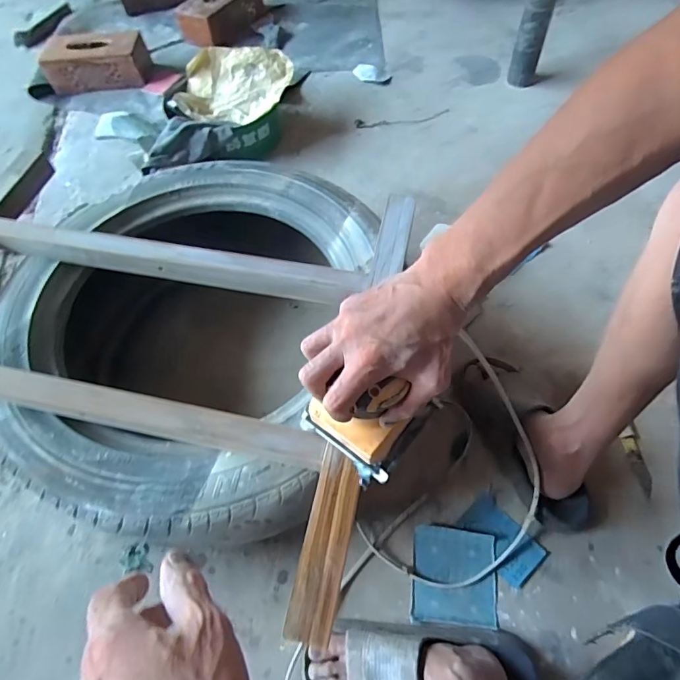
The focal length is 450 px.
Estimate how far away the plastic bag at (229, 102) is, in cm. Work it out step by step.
Edge pixels: (144, 170), (290, 60)
Real span ~ 42.5 cm
Apparent span = sqrt((290 - 144)**2 + (170 - 60)**2) = 183 px
Distance from the camera = focal length * real span / apparent span = 450 * 42.5 / 183 = 104.5 cm
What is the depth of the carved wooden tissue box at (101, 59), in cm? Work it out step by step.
Edge pixels: (40, 69), (150, 56)
Real span ~ 31.0 cm
Apparent span = sqrt((150 - 40)**2 + (69 - 56)**2) = 111 px
Distance from the camera = focal length * real span / apparent span = 450 * 31.0 / 111 = 125.7 cm
